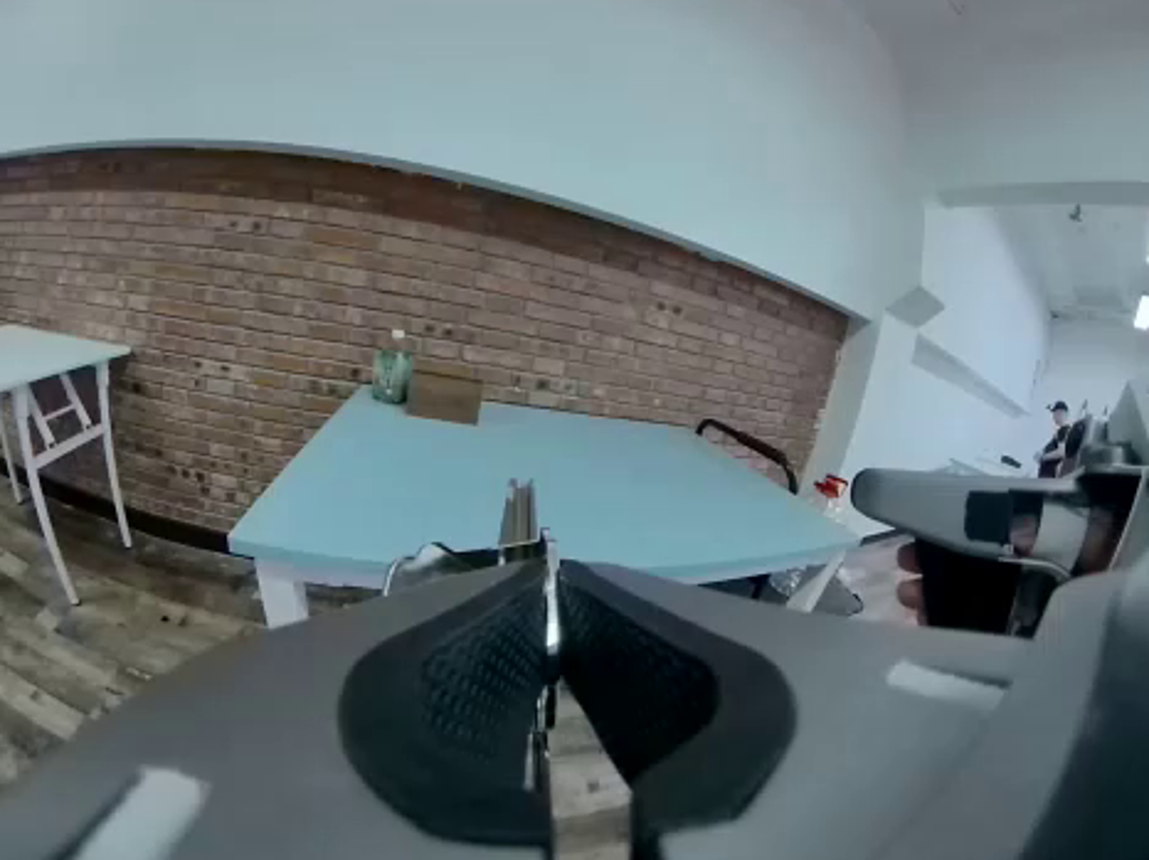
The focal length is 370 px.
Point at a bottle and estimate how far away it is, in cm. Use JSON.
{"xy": [393, 363], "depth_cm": 93.4}
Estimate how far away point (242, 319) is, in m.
0.953
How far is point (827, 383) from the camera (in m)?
1.627
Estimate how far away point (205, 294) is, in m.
0.902
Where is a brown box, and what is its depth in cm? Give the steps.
Position in the image: (442, 390)
Edge pixels: (411, 386), (479, 396)
Span in the image = √((479 - 411)² + (396 - 386)²) = 69 px
Actual span ≈ 17.5 cm
Distance = focal length × actual span / span in the image = 370 × 17.5 / 69 = 93.8 cm
